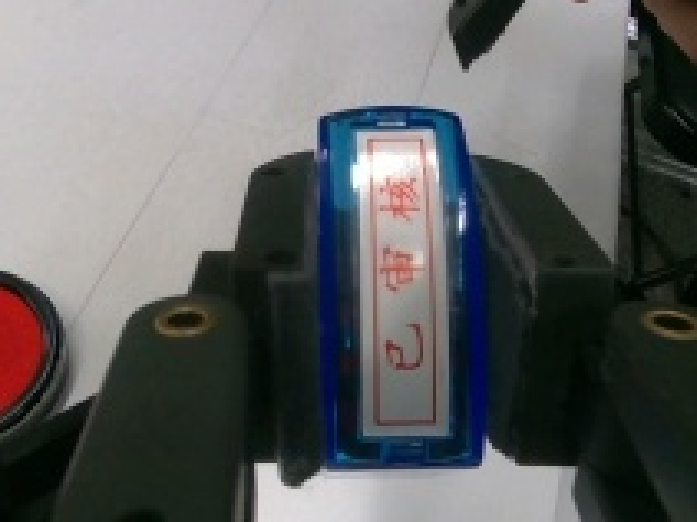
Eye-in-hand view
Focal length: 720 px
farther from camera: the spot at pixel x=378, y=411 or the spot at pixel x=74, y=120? The spot at pixel x=74, y=120
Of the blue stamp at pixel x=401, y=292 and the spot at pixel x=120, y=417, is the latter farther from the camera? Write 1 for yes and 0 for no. 0
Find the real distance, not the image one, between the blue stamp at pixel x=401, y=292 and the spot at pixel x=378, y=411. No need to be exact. Around 16 mm
